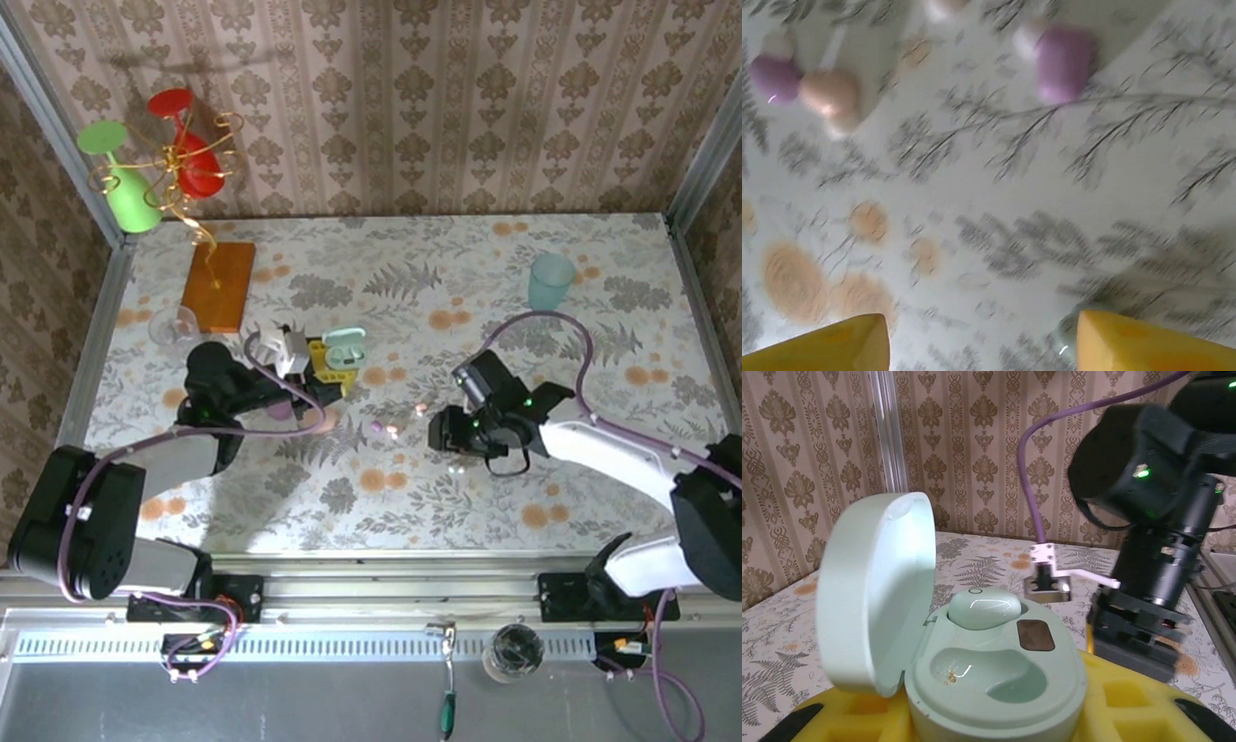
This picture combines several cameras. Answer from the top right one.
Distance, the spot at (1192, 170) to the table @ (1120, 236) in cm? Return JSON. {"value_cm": 2.9}
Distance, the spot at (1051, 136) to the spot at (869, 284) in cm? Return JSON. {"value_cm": 9.9}
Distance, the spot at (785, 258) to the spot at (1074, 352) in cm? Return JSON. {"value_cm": 13.3}
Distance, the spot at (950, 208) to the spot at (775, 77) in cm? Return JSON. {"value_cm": 8.4}
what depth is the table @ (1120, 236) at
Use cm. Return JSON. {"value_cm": 13.5}
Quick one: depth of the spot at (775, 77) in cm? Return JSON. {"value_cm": 16.2}
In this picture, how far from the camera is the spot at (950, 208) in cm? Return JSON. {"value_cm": 15.7}
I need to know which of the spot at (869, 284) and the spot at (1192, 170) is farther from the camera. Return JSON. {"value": "spot at (869, 284)"}
